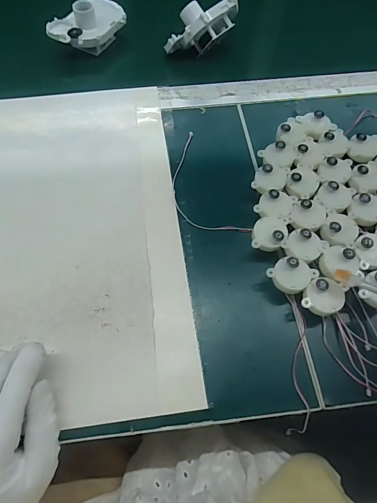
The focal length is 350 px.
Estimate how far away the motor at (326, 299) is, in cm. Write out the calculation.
Edge pixels: (302, 297), (345, 297)
Physical size ~ 3.8 cm
Apparent size = 345 - 302 = 43 px
Depth = focal length * physical size / apparent size = 350 * 3.8 / 43 = 30.9 cm
